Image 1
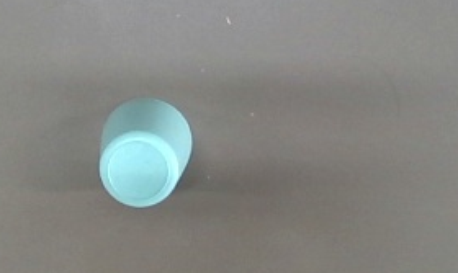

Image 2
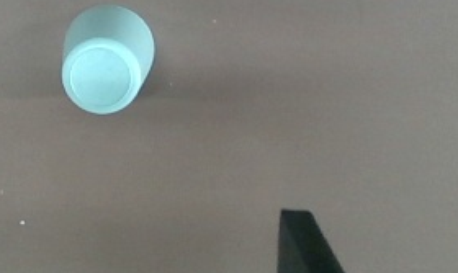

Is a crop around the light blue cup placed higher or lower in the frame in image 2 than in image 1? higher
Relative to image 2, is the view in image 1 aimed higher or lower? higher
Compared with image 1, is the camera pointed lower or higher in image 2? lower
